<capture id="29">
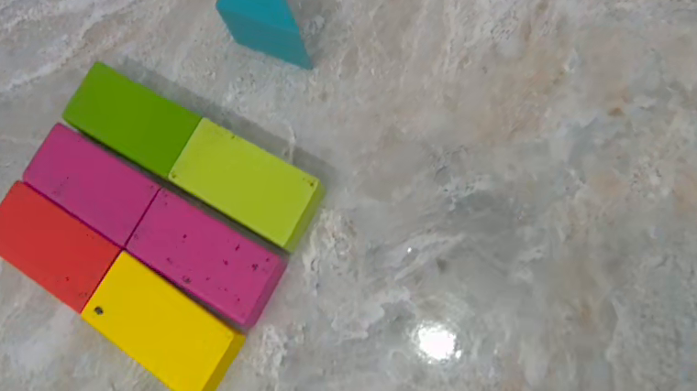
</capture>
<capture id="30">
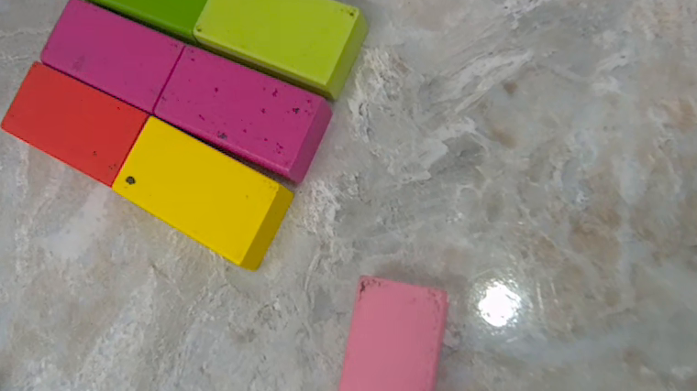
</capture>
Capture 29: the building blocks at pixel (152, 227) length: 6cm
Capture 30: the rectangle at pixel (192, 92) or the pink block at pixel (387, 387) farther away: the rectangle
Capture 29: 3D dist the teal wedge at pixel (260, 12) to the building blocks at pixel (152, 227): 10cm
